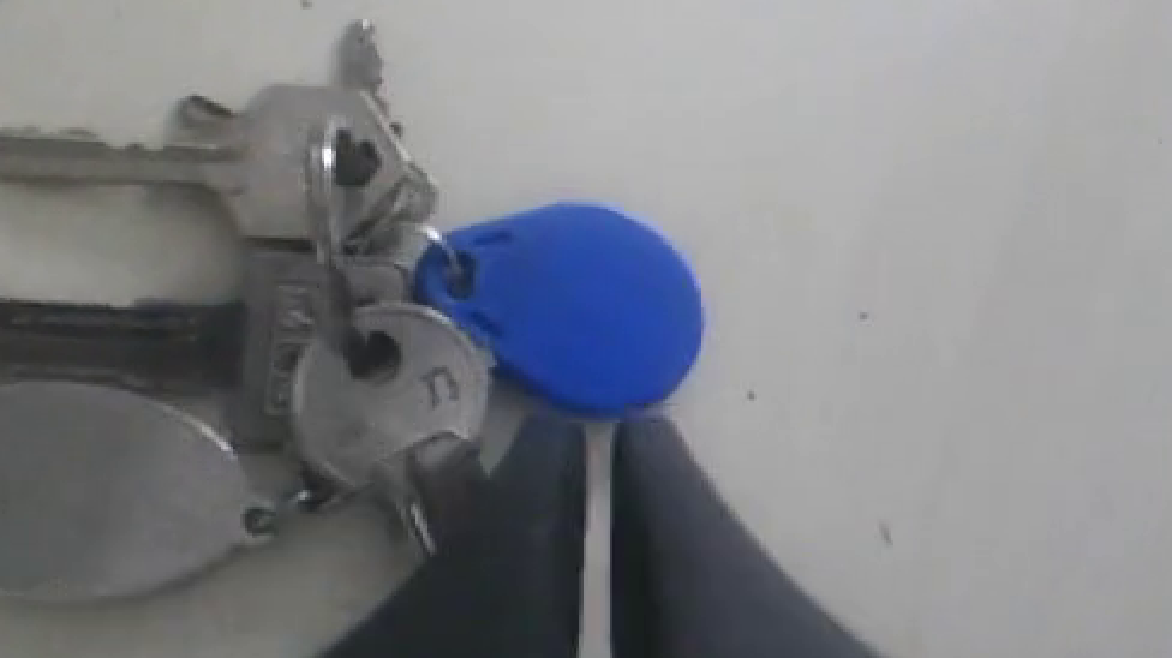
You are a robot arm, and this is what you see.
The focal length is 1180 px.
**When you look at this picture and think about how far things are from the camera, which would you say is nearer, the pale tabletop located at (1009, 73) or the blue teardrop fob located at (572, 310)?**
The blue teardrop fob

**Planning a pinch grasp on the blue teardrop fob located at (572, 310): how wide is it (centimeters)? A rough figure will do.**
3 cm

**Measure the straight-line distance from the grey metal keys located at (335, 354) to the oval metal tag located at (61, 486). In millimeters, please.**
33 mm

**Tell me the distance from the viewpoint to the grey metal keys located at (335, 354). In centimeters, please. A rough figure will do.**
14 cm

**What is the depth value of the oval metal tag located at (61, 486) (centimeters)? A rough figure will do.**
14 cm

